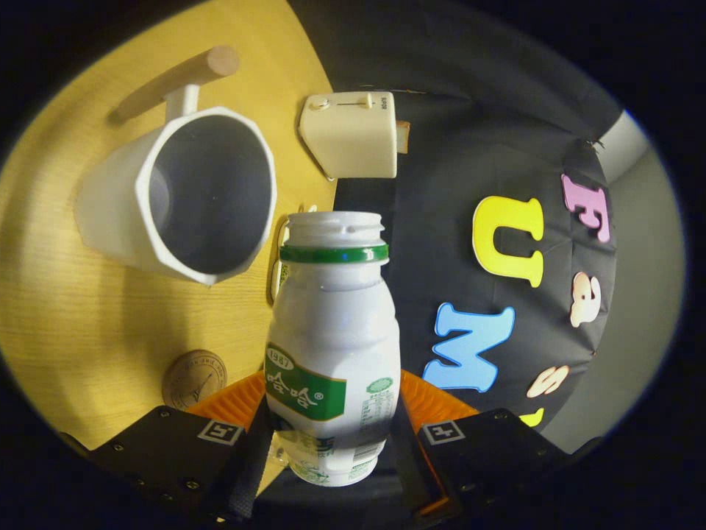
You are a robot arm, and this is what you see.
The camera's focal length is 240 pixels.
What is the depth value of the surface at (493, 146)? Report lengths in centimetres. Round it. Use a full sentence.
The distance between the lens and the surface at (493, 146) is 79 centimetres.
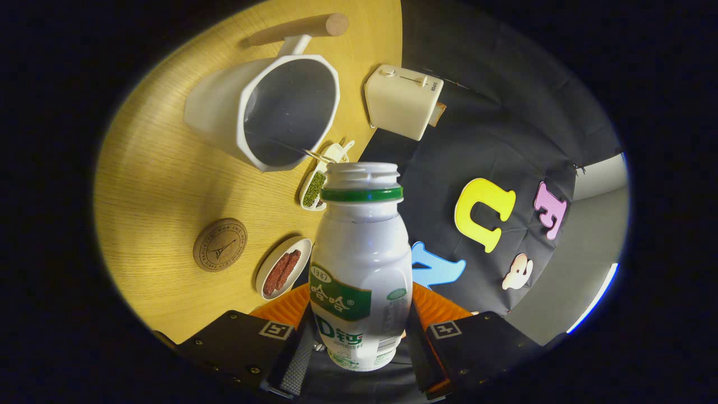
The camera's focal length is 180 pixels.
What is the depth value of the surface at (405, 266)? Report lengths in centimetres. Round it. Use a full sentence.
The distance between the lens and the surface at (405, 266) is 9 centimetres.
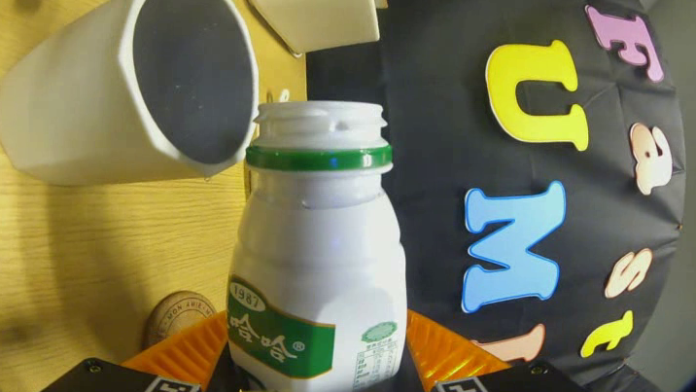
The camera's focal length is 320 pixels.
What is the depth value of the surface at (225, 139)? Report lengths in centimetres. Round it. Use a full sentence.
The distance between the lens and the surface at (225, 139) is 14 centimetres.
